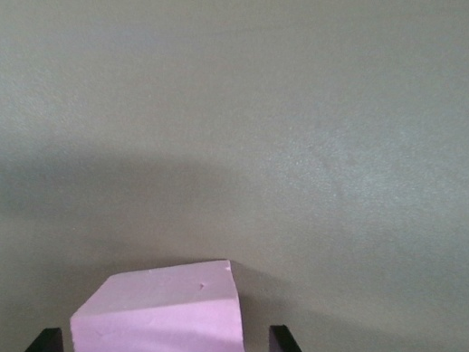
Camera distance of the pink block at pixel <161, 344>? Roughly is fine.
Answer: Maybe 125 mm.
